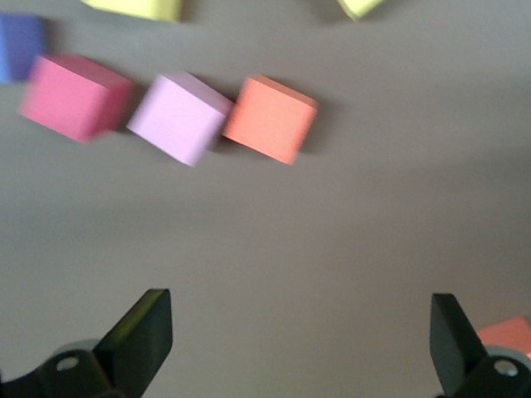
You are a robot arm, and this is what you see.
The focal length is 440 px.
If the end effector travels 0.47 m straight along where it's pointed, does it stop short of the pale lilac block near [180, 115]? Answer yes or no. No.
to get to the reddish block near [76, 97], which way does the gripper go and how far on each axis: Left 0.22 m, then up 0.09 m, then forward 0.24 m.
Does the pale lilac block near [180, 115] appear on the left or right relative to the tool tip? Left.
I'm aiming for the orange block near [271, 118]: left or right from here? Left.
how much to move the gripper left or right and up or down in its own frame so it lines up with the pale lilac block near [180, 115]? Left 0.12 m, then up 0.07 m.
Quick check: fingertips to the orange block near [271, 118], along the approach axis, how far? Approx. 0.25 m.
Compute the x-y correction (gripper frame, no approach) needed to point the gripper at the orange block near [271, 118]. Left 0.04 m, then up 0.07 m.
